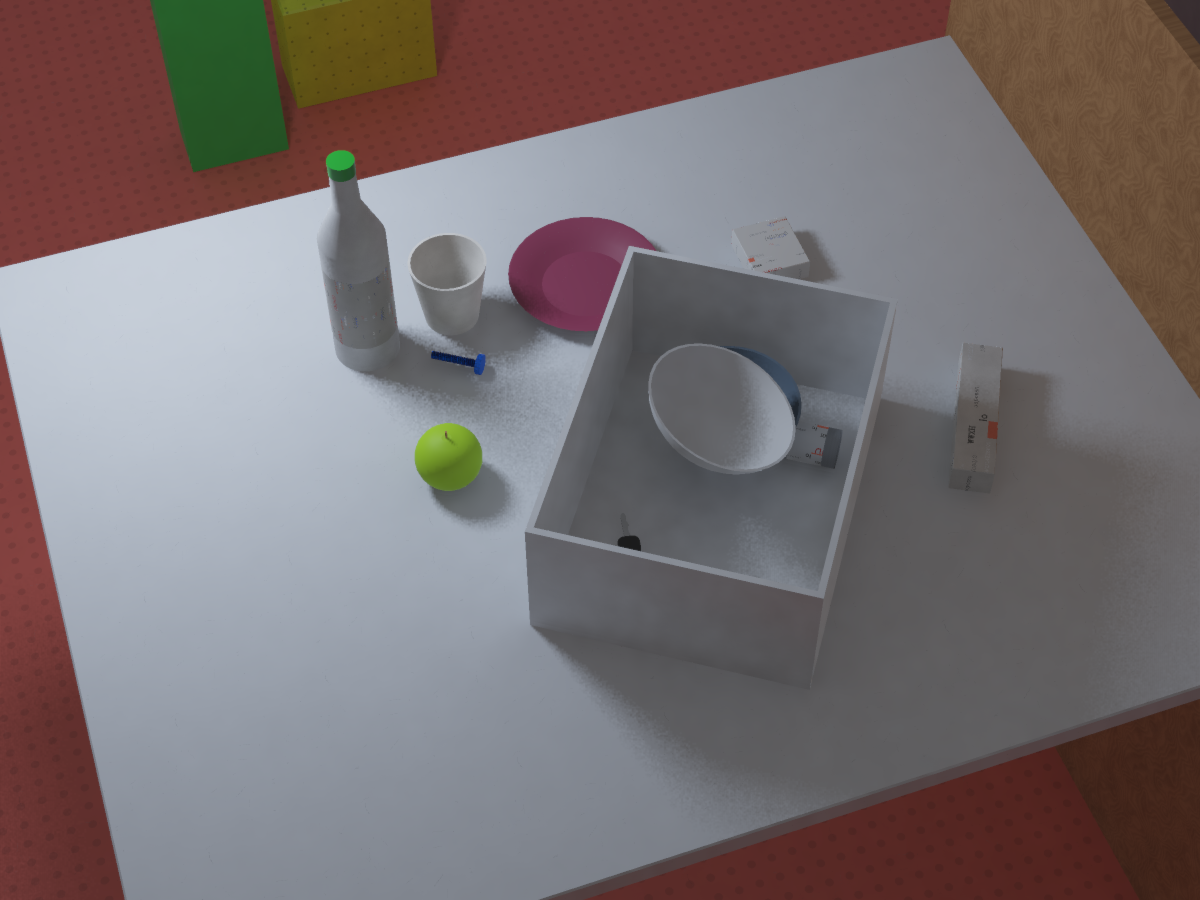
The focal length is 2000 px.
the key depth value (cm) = 217
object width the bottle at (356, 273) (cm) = 7
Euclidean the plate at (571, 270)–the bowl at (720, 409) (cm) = 33
